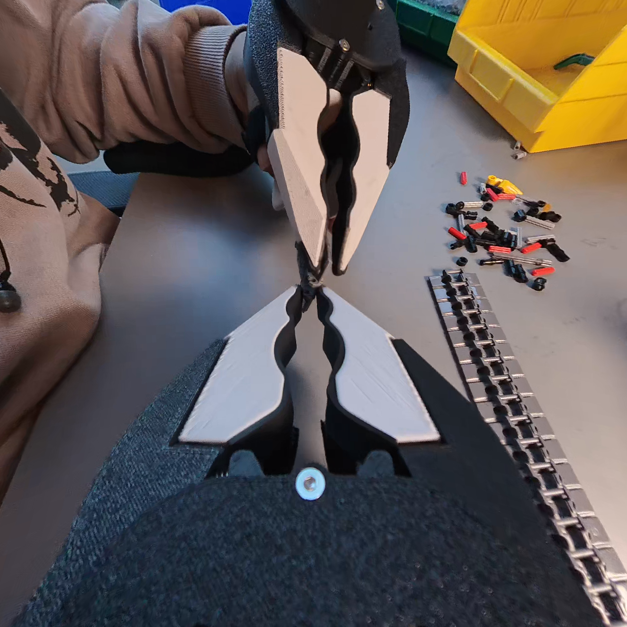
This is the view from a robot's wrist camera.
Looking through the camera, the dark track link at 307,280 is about 13.8 cm away.
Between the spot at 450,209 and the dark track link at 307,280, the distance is 18.3 cm.
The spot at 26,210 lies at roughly 17.3 cm from the camera.
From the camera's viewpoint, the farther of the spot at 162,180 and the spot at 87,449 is the spot at 162,180.
